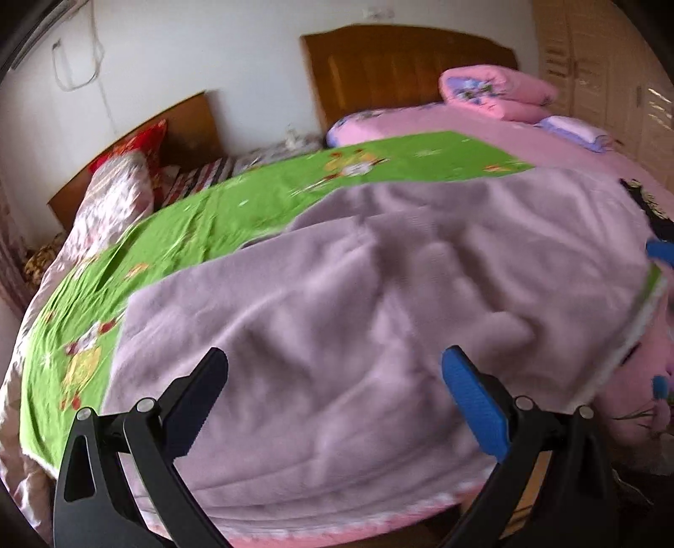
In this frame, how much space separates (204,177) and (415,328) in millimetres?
1406

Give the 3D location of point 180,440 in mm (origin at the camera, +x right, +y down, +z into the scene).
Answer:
(-50, 53, 62)

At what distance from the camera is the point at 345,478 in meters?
0.105

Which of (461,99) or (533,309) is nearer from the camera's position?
(533,309)

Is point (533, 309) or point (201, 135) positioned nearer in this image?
point (533, 309)

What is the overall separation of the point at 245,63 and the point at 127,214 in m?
1.058

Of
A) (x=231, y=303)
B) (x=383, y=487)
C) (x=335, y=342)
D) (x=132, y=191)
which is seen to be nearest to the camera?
(x=383, y=487)

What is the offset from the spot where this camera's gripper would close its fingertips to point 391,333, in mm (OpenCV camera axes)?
(32, -4, 11)

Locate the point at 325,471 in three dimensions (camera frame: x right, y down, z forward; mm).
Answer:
(-5, 102, 110)

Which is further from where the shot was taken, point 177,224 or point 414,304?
point 177,224

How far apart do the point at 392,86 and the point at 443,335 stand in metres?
1.627

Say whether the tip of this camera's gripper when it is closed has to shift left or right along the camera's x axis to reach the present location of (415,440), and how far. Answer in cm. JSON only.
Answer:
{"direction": "right", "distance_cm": 4.1}

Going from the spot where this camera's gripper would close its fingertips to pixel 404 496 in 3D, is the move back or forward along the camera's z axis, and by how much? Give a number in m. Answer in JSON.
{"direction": "back", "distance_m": 0.040}

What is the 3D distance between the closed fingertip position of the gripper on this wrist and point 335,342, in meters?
0.013

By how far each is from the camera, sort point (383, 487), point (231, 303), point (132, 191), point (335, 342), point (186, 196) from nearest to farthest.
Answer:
point (383, 487)
point (335, 342)
point (231, 303)
point (132, 191)
point (186, 196)

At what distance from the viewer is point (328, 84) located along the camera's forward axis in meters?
1.196

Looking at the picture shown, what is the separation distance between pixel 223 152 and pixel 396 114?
1034mm

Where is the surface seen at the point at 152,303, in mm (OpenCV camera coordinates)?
(-161, 23, 189)

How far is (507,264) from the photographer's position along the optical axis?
18.0 centimetres

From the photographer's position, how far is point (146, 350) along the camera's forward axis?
156mm

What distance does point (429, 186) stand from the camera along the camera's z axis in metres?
0.260

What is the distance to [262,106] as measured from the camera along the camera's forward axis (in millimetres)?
1268

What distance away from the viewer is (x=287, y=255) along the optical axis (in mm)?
187

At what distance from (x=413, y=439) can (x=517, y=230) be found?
0.680 ft

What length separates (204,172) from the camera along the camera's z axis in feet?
4.106

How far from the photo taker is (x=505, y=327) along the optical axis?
134 mm

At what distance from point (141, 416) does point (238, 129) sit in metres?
1.663
